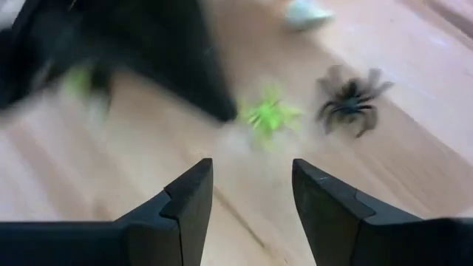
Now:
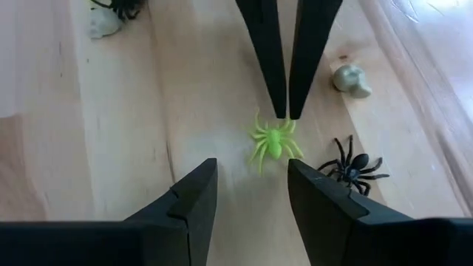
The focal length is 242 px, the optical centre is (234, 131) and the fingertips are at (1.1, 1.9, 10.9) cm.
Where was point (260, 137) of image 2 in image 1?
[254, 118]
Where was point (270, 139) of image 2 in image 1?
[262, 116]
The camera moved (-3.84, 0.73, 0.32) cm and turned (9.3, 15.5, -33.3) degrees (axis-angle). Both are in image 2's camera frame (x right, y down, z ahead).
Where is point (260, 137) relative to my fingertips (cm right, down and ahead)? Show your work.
Match in image 1: (254, 118)
Lens distortion: small
Corrected for the turn = (254, 118) rotated by (-9.3, -15.5, 33.3) degrees = (184, 150)
Disparity in x = 184 - 260 = -76 px
Pixels from centre = 184 - 234 = -50 px
Depth = (focal length * move right - pixels from centre * move ahead) / disparity = (242 * (-3.84) - (-50) * 0.32) / (-76) = (-929.28 - (-16)) / (-76) = -913.28 / (-76) = 12.0 cm
Right of the camera = (x - centre x) * depth / focal length = (260 - 234) * 12.0 / 242 = 1.3 cm
Down from the camera = (y - centre y) * depth / focal length = (137 - 131) * 12.0 / 242 = 0.3 cm
From the fingertips = (right, down, depth) - fingertips = (1.3, 0.3, 12.0) - (1.1, 1.9, 10.9) = (0.2, -1.6, 1.1) cm
Between the fingers? no
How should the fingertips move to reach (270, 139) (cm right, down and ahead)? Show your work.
Match in image 1: (262, 116)
Lens distortion: small
Corrected for the turn = (262, 116) rotated by (-9.3, -15.5, 33.3) degrees = (192, 153)
Disparity in x = 192 - 270 = -78 px
Pixels from centre = 192 - 234 = -42 px
Depth = (focal length * move right - pixels from centre * move ahead) / disparity = (242 * (-3.84) - (-42) * 0.32) / (-78) = (-929.28 - (-13.44)) / (-78) = -915.84 / (-78) = 11.7 cm
Right of the camera = (x - centre x) * depth / focal length = (270 - 234) * 11.7 / 242 = 1.7 cm
Down from the camera = (y - centre y) * depth / focal length = (139 - 131) * 11.7 / 242 = 0.4 cm
From the fingertips = (right, down, depth) - fingertips = (1.7, 0.4, 11.7) - (1.1, 1.9, 10.9) = (0.6, -1.5, 0.8) cm
Between the fingers? maybe
